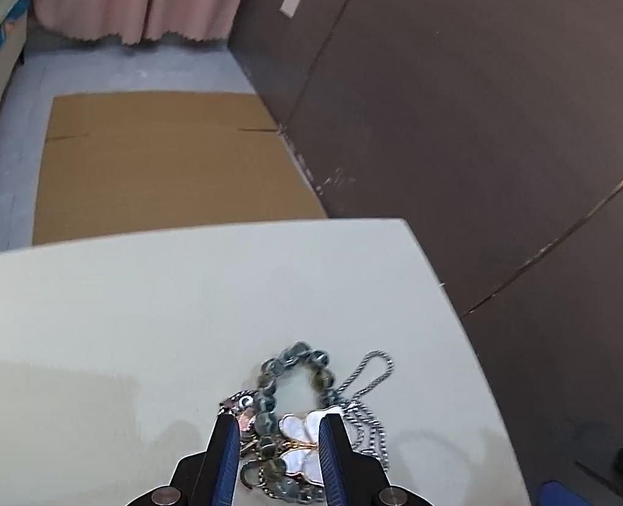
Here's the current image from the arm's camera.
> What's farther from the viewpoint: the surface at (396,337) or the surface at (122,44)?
The surface at (122,44)
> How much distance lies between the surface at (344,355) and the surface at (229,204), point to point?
70.3 centimetres
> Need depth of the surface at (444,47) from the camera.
59.4 centimetres
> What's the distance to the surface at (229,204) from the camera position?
84.1 centimetres
